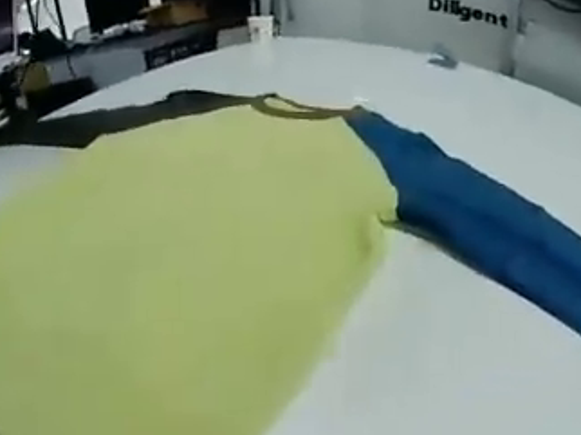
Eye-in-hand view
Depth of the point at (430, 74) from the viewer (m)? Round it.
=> Estimated at 0.71 metres.
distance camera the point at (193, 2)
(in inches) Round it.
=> It's roughly 86 inches from the lens.
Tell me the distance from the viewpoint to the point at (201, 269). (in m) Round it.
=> 0.21 metres from the camera.
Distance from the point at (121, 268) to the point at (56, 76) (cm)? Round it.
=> Just about 308 centimetres.
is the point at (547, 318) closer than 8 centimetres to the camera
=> Nope
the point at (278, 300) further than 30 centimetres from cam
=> Nope
